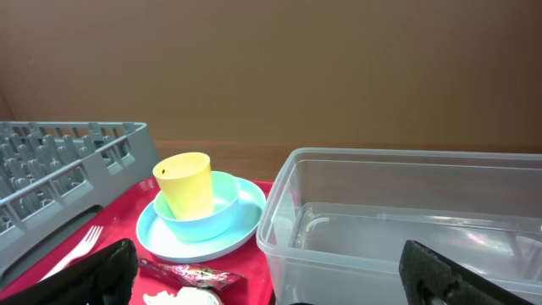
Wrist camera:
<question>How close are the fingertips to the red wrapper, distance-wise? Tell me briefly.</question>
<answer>The red wrapper sits 239 mm from the gripper's fingertips.</answer>
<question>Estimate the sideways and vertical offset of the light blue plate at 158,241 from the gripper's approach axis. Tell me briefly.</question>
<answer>It's 144 mm to the left and 183 mm down.</answer>
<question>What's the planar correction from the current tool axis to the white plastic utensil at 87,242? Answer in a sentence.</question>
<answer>The gripper should go 249 mm to the left and 197 mm down.</answer>
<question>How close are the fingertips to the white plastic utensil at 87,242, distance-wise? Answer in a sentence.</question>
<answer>The white plastic utensil at 87,242 sits 382 mm from the gripper's fingertips.</answer>
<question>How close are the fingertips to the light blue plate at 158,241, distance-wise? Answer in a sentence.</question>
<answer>The light blue plate at 158,241 sits 309 mm from the gripper's fingertips.</answer>
